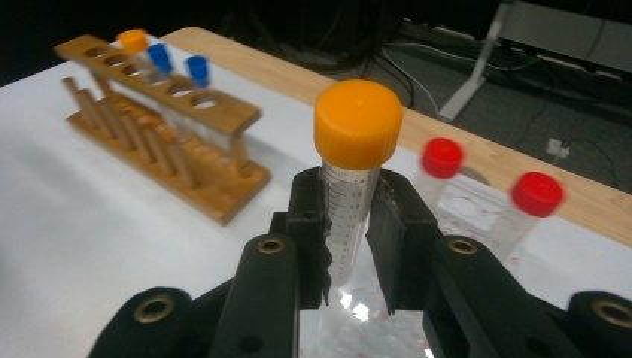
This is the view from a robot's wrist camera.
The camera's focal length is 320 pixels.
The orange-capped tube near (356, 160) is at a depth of 6.7 centimetres.
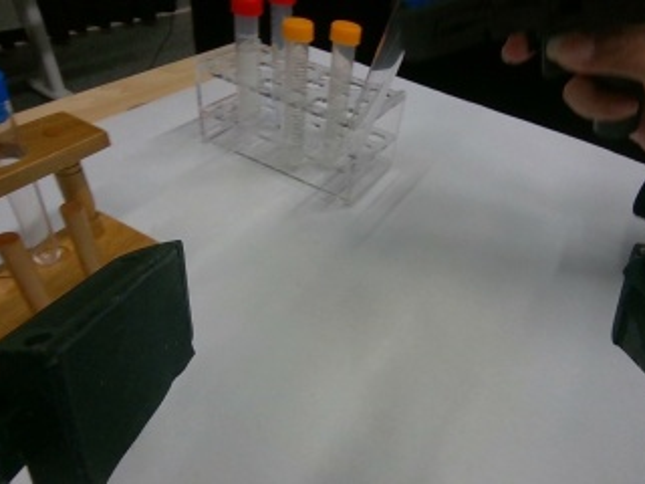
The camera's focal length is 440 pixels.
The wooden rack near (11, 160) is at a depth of 22.0 centimetres.
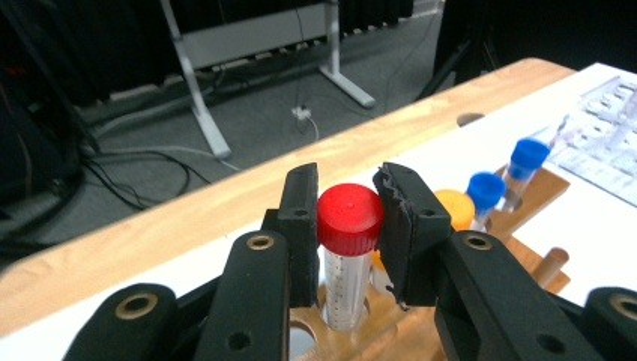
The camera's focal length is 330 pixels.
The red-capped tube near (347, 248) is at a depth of 9.5 centimetres.
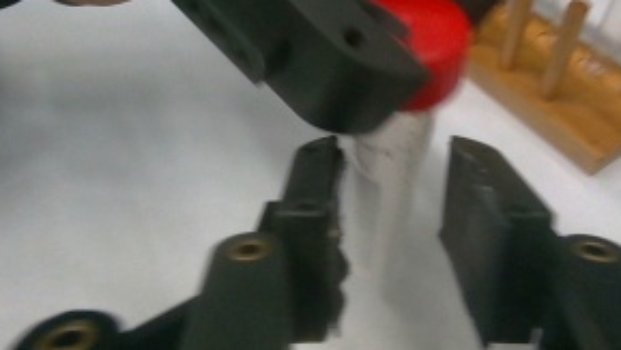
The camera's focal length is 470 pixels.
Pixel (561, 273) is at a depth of 6.5 centimetres.
